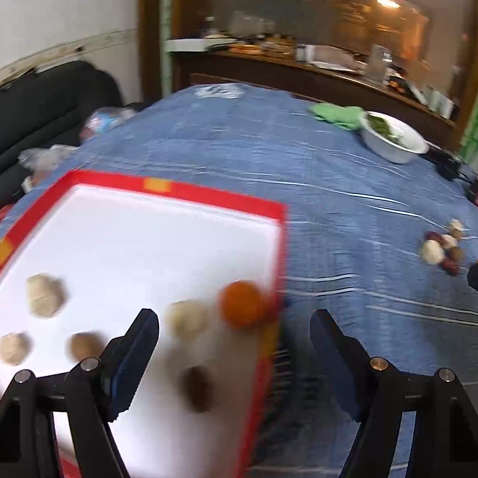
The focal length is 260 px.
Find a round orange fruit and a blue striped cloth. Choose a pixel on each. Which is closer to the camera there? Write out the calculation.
Round orange fruit: pixel (242, 303), depth ≈ 15.5 cm
Blue striped cloth: pixel (341, 197), depth ≈ 28.4 cm
Depths: 15.5 < 28.4
Closer: round orange fruit
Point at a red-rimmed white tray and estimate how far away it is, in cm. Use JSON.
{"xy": [171, 192], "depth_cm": 24.6}
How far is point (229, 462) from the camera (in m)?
0.108
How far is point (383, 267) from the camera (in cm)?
21.9
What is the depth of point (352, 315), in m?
0.181
